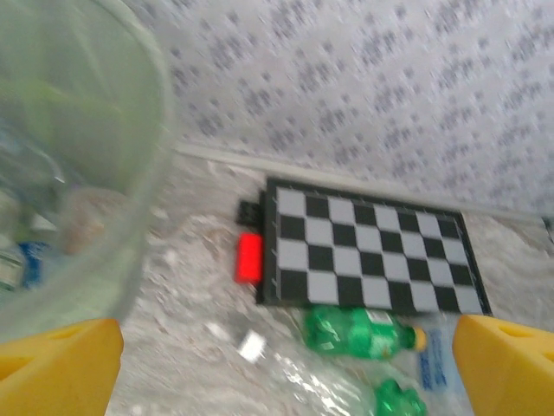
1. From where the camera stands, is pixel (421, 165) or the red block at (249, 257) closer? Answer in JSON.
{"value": "red block at (249, 257)"}
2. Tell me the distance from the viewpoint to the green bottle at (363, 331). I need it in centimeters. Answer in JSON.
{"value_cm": 40.9}
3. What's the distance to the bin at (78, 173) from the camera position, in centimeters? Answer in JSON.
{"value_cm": 38.1}
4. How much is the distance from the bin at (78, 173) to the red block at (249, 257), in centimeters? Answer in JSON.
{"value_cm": 22.2}
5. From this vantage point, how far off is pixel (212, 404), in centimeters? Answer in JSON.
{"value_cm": 37.3}
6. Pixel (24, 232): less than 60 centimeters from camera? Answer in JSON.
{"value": true}
